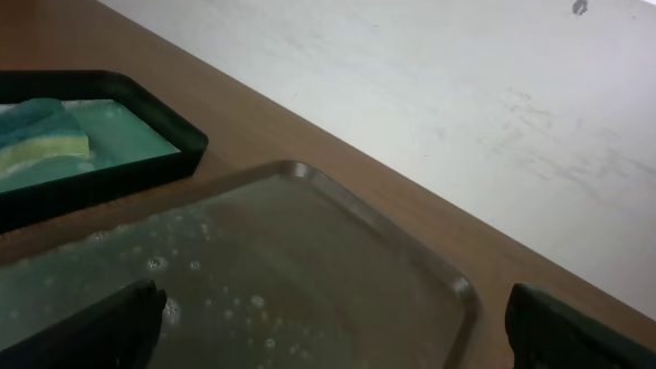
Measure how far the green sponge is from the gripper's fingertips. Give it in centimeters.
36.5 cm
